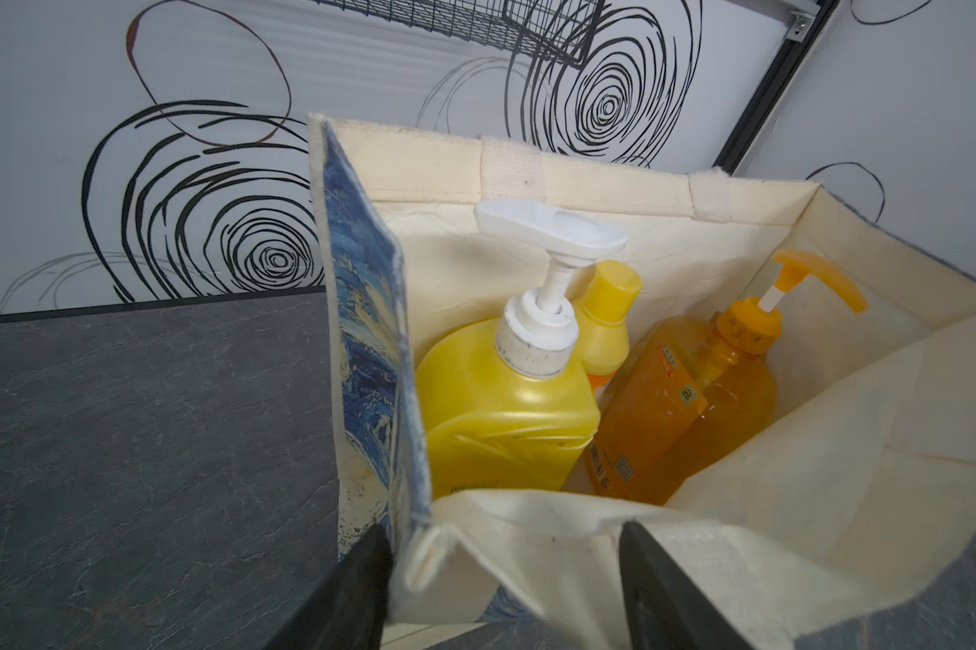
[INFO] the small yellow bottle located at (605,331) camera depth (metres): 0.222
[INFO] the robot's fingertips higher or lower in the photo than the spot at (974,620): higher
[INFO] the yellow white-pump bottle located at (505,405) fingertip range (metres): 0.069
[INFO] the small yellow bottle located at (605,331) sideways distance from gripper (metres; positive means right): +0.061
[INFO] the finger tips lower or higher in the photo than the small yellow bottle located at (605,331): lower
